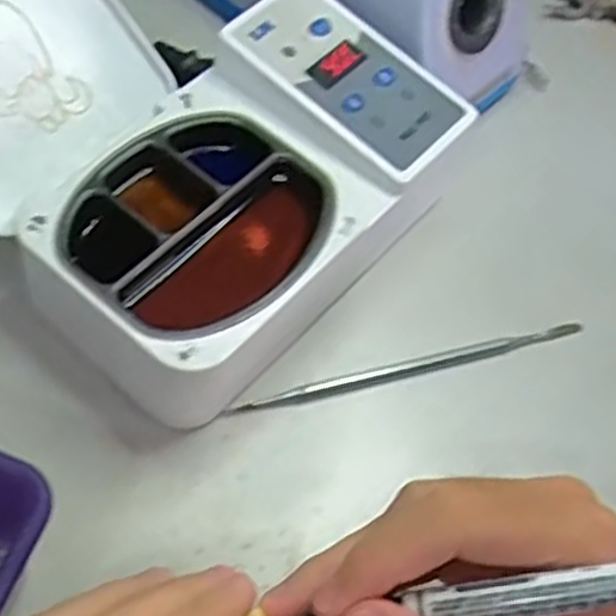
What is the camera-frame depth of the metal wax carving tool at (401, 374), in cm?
37.4
